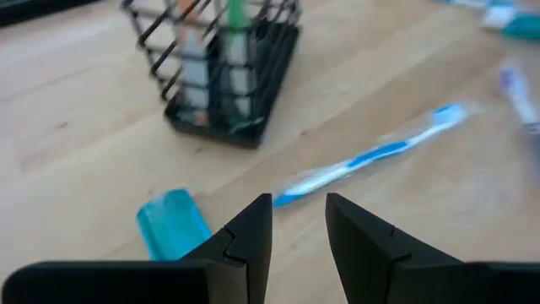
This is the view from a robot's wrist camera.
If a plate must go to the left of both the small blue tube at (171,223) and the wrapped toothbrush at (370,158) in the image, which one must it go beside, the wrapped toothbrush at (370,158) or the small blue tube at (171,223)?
the small blue tube
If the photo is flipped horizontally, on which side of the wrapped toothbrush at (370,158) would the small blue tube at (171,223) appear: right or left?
right
